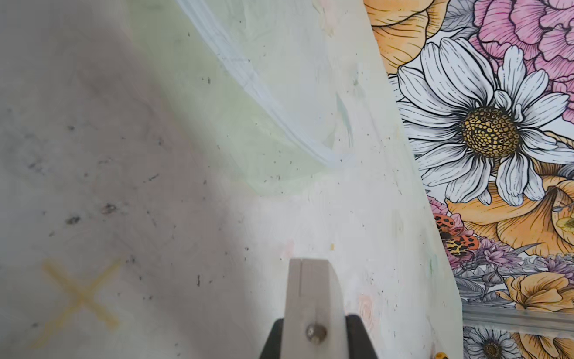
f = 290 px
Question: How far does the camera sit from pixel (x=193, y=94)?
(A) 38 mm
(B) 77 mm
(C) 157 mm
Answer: (C)

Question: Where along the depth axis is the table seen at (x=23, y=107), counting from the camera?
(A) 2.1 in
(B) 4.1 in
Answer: (B)

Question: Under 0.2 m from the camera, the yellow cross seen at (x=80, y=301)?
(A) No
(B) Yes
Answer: (B)

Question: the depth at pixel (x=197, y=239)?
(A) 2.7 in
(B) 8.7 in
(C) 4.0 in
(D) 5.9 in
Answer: (D)

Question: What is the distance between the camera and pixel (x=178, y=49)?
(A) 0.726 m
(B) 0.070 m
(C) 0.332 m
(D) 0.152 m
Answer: (D)

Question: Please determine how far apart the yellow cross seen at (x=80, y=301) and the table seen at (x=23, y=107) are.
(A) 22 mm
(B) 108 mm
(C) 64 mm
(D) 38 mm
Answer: (C)

